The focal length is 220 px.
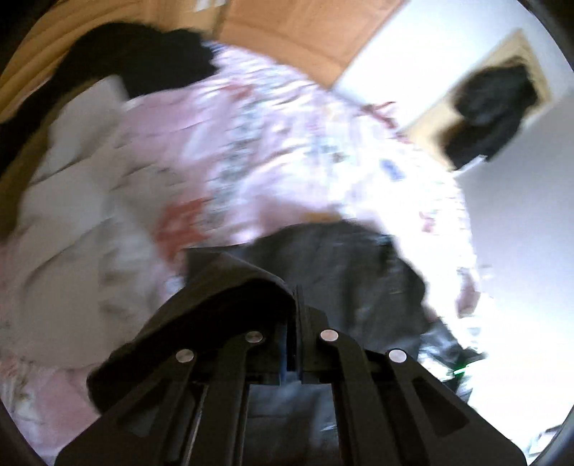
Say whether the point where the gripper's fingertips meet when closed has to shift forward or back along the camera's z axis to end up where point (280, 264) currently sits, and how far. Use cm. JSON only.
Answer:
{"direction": "forward", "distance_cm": 39.2}

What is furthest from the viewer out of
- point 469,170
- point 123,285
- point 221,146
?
point 469,170

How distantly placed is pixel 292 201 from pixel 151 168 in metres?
0.39

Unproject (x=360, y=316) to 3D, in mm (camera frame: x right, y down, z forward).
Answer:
(203, 217, 577)

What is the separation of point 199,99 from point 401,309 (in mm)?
964

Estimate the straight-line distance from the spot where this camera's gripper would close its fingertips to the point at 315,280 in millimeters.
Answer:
434

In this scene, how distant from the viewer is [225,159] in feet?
1.86

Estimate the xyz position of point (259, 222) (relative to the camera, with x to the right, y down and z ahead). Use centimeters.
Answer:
(-7.2, -4.5, 54.8)

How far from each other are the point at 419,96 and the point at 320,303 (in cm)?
200.0

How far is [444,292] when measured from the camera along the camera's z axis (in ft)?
2.69

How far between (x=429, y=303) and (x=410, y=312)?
0.19 m

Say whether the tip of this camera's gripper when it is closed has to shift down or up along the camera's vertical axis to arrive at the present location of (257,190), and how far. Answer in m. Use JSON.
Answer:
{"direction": "up", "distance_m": 0.165}

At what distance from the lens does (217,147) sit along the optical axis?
1.861ft

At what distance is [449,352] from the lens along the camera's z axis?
689 mm

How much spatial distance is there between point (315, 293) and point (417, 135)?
2.14m

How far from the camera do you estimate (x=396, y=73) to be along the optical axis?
128.5 centimetres

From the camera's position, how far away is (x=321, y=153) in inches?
29.25

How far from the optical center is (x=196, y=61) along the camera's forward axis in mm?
541

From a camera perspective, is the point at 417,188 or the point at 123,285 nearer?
the point at 123,285

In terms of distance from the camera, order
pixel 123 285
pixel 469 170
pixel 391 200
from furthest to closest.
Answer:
pixel 469 170 > pixel 391 200 > pixel 123 285

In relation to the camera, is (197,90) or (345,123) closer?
(197,90)

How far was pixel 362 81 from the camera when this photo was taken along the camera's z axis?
145.2cm

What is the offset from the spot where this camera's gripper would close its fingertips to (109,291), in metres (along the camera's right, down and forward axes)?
(-0.342, 0.065, 0.181)

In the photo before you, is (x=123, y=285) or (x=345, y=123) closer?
(x=123, y=285)

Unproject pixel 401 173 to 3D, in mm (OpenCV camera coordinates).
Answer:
(570, -334, 975)

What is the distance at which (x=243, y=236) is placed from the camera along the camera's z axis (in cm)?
51.6

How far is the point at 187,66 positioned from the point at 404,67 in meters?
1.68
